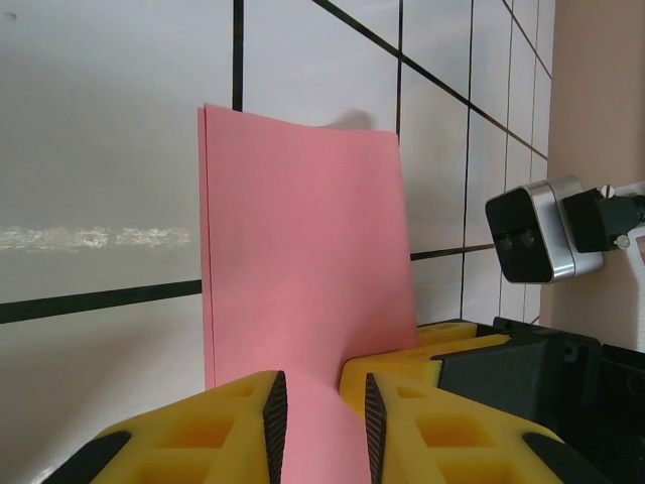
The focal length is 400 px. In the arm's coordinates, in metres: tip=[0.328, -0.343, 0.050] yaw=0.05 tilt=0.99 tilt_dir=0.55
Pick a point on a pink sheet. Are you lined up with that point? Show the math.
Pink sheet: at (307, 279)
Spot straight below the gripper: (217, 355)
Offset right in the picture ≈ 0.040 m
Offset up in the picture ≈ 0.019 m
Picture right, in the arm's axes = (cos(yaw), sin(yaw)) = (cos(0.05), sin(0.05)) = (0.999, 0.050)
Picture up, in the arm's axes = (-sin(yaw), cos(yaw)) = (-0.050, 0.999)
Move = offset right × picture right + offset up × picture up = 0.040 × (0.999, 0.050) + 0.019 × (-0.050, 0.999) = (0.039, 0.021) m
New position = tip + move = (0.328, -0.343) + (0.039, 0.021) = (0.367, -0.322) m
Distance to move = √(0.039² + 0.021²) = 0.044 m
Lined up (within 0.02 m)? 0.044 ≥ 0.02, so no
